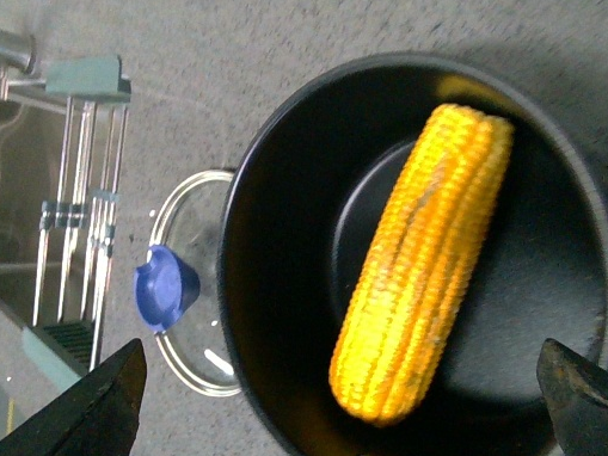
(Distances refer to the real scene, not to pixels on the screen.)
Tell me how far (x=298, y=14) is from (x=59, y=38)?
1.338 ft

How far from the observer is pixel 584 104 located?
0.201 m

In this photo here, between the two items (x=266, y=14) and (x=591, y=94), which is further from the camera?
(x=266, y=14)

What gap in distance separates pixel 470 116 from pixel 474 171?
22 millimetres

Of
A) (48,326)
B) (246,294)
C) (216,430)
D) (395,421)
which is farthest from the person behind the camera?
(48,326)

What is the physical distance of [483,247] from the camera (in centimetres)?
22.7

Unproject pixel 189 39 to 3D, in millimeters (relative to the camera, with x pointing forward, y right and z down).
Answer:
(397, -95, -156)

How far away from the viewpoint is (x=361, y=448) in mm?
206

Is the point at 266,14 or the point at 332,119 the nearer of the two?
the point at 332,119

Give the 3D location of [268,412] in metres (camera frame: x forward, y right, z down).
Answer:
(0.212, -0.016, 0.084)

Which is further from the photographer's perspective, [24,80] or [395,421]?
[24,80]

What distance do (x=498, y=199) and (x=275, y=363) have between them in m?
0.134

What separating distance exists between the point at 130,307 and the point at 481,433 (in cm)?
34.3

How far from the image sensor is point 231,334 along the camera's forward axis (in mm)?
230

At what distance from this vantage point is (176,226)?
398mm

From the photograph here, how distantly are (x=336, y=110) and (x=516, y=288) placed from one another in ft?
0.376

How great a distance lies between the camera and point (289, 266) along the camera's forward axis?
0.871 ft

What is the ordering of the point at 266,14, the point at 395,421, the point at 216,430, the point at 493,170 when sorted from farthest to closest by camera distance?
the point at 216,430 → the point at 266,14 → the point at 395,421 → the point at 493,170

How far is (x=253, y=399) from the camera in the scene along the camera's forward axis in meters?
0.216

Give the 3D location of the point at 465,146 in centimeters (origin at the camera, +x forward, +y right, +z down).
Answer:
(19.8, 6.6, -3.3)

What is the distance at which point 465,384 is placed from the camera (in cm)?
22.8

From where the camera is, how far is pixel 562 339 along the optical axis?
0.204 metres

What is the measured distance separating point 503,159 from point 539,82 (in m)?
0.043
